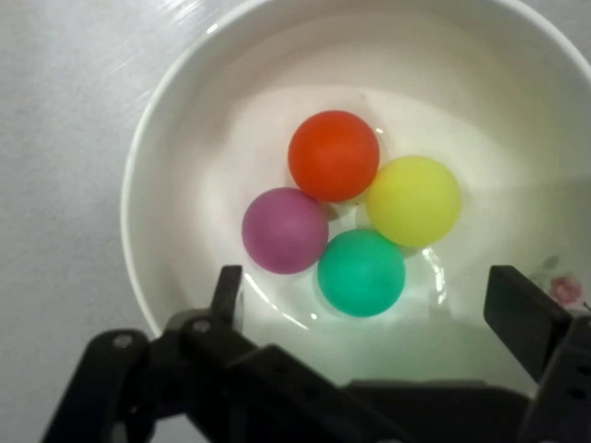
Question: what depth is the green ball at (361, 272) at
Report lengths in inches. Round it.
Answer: Somewhere near 7 in.

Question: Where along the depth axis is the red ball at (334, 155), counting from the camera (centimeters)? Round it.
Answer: 18 cm.

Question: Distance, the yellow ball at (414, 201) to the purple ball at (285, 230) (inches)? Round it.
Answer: I get 2 in.

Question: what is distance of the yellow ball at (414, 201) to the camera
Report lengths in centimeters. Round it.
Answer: Looks like 19 cm.

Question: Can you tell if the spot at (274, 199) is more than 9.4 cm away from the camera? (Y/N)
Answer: Y

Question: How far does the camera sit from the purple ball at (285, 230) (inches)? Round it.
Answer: Looks like 7 in.

